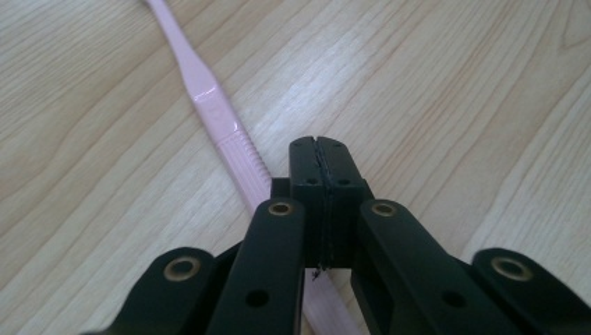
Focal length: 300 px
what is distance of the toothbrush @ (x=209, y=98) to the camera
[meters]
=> Seen from the camera, the toothbrush @ (x=209, y=98) lies at a depth of 0.119 m.
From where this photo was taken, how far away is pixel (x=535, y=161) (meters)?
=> From the lens, pixel (x=535, y=161) is about 0.121 m away.
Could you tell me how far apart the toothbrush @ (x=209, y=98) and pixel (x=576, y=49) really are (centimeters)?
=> The vector from the toothbrush @ (x=209, y=98) to pixel (x=576, y=49) has a length of 16.4 cm.
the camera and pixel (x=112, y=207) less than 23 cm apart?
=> Yes.
